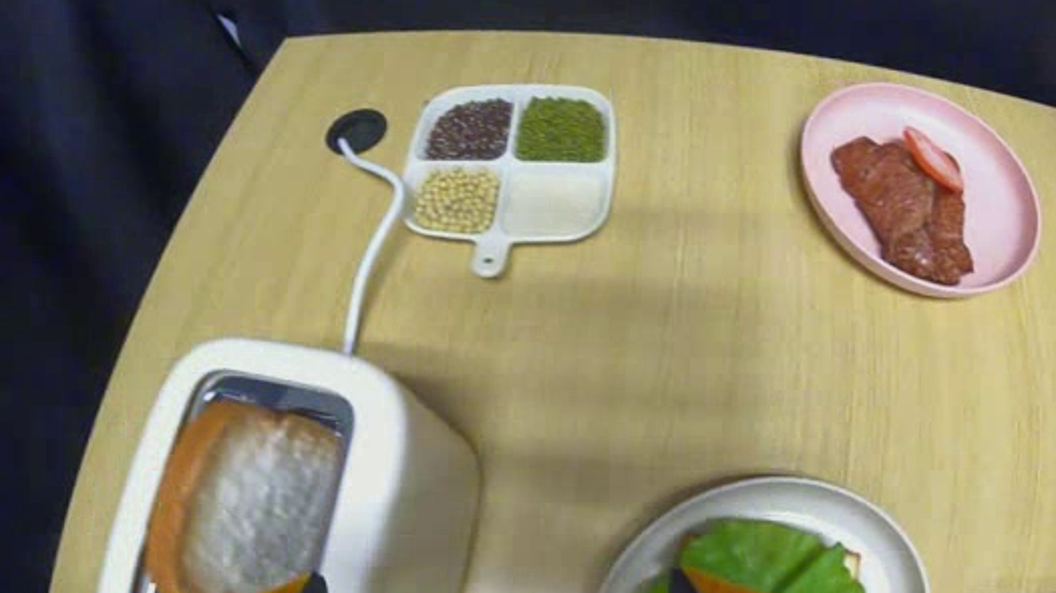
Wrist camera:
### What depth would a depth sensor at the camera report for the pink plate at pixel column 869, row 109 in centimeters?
It's 48.0 cm away.

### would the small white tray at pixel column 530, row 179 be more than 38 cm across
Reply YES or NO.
NO.

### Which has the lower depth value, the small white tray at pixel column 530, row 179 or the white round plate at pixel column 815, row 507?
The white round plate, it seems.

